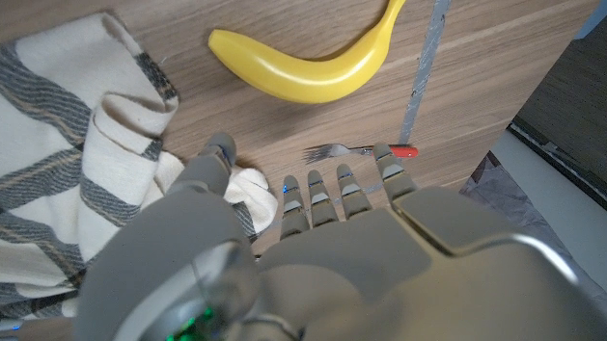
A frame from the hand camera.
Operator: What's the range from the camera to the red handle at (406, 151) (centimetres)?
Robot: Approx. 34.7 cm.
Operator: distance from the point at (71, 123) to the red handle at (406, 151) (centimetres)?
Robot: Approx. 40.3 cm.
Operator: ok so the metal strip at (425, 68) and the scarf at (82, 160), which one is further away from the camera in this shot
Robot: The metal strip.
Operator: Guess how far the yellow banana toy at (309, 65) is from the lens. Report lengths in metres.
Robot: Approx. 0.198 m.
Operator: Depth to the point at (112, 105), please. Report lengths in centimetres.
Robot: Approx. 17.9 cm.
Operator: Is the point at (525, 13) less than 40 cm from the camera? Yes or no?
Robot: Yes.
